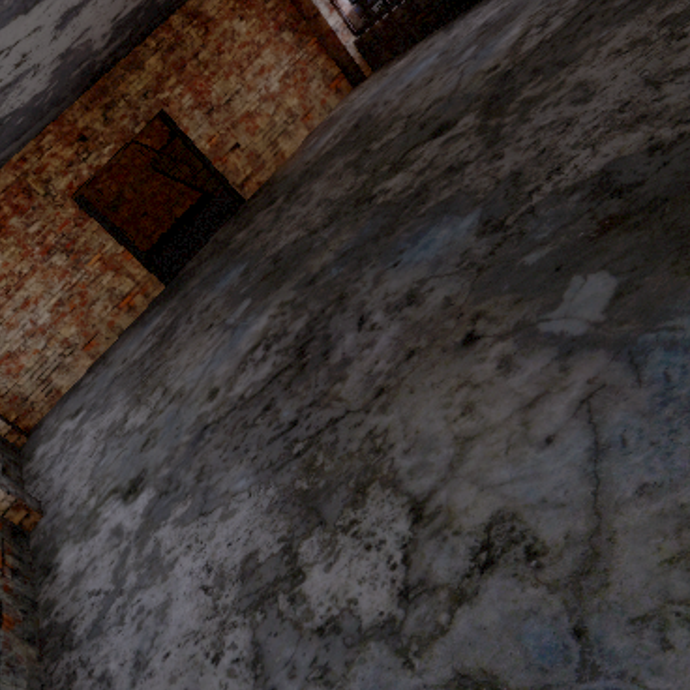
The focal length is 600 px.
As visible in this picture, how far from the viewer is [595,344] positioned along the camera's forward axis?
2413mm

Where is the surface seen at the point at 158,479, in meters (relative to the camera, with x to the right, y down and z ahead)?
(-1.45, 1.06, 4.63)

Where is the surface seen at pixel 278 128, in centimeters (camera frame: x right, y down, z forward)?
(-135, -438, 1264)

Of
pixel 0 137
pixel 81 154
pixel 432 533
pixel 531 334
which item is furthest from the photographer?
pixel 81 154

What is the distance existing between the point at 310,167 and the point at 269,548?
805 centimetres

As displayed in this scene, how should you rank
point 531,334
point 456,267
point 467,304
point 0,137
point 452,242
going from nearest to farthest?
point 531,334, point 467,304, point 456,267, point 452,242, point 0,137

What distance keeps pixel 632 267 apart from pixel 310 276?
11.5 ft

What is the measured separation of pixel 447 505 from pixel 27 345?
33.2 feet

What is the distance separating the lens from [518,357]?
2687 millimetres

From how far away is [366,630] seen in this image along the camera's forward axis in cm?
212

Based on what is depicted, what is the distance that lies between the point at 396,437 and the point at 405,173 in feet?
12.4

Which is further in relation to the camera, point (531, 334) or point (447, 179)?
point (447, 179)

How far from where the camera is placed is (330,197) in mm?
7455

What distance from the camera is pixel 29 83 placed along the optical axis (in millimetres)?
7561

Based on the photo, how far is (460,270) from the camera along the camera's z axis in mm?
3690

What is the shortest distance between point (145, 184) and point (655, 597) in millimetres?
20737

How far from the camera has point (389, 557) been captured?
231 cm

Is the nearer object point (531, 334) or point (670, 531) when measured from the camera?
point (670, 531)

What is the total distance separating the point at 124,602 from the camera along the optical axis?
354 cm

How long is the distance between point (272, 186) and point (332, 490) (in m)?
9.25

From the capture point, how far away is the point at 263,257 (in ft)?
25.1

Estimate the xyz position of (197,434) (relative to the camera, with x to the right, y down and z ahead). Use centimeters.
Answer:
(-117, 72, 475)

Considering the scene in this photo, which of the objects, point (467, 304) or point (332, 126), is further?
point (332, 126)
